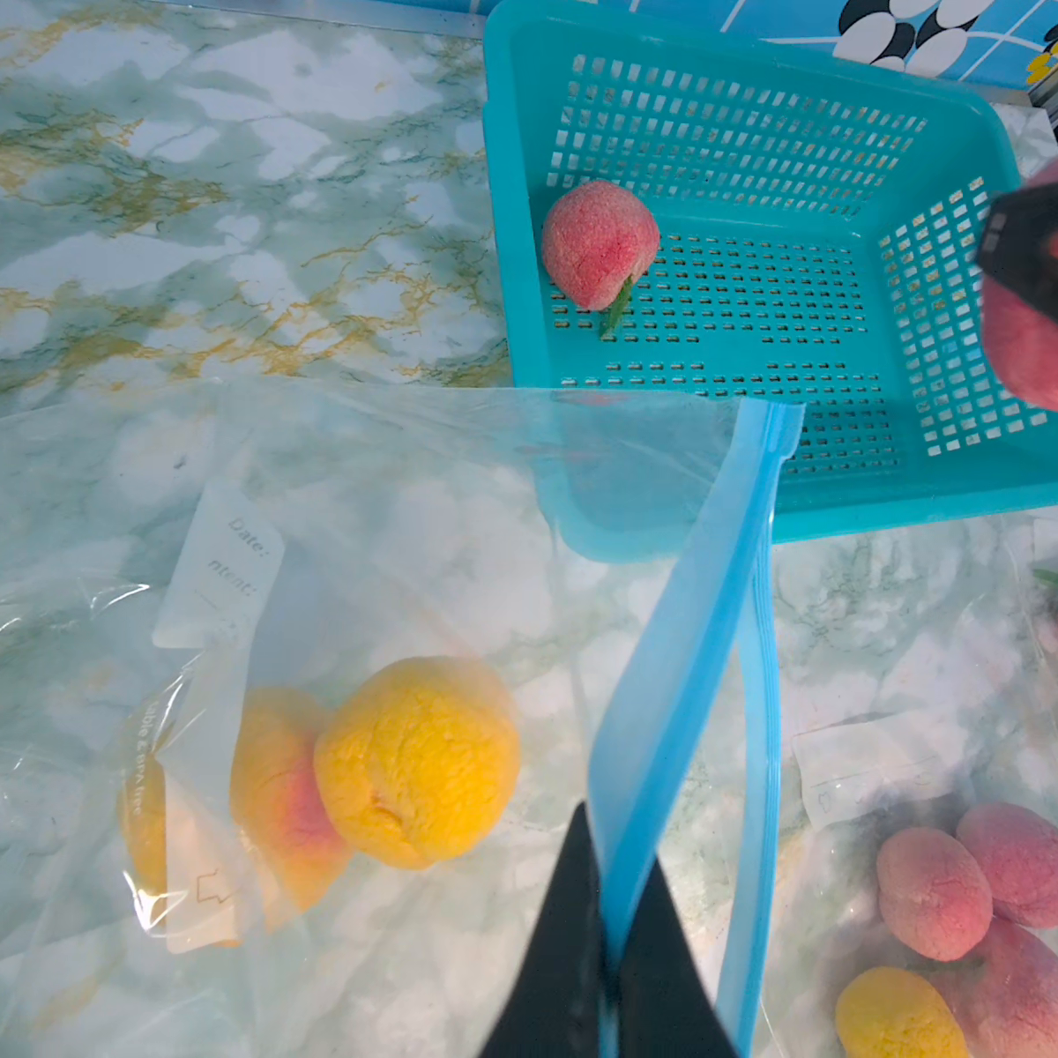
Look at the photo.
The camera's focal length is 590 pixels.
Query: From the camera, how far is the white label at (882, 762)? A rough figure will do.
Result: It's about 39 centimetres away.
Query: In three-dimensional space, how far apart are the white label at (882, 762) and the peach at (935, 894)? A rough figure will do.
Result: It comes to 8 centimetres.
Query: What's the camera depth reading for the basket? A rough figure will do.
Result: 42 centimetres.
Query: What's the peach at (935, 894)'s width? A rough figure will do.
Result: I'd put it at 6 centimetres.
